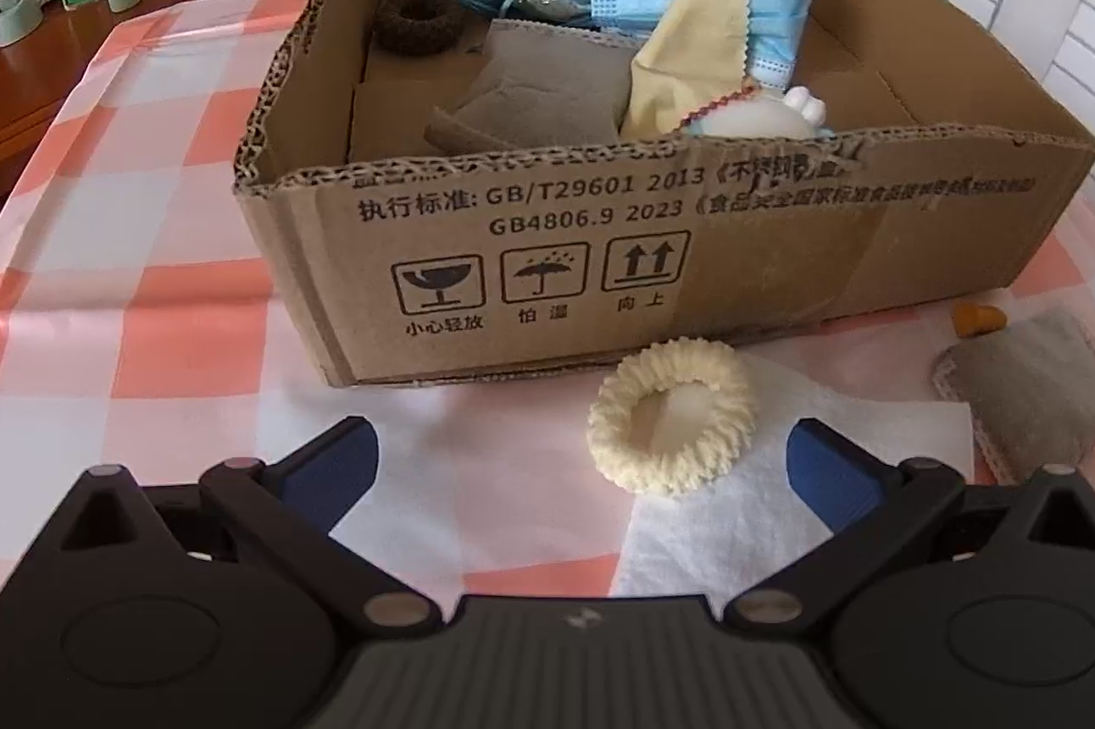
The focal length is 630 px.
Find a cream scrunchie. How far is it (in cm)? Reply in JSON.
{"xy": [672, 364], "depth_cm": 15.9}
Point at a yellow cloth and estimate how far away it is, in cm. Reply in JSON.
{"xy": [691, 63], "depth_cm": 22.8}
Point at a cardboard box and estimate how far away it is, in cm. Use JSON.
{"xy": [408, 261], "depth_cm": 13.0}
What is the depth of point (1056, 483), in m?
0.070
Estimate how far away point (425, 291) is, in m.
0.139
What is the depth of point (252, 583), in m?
0.055
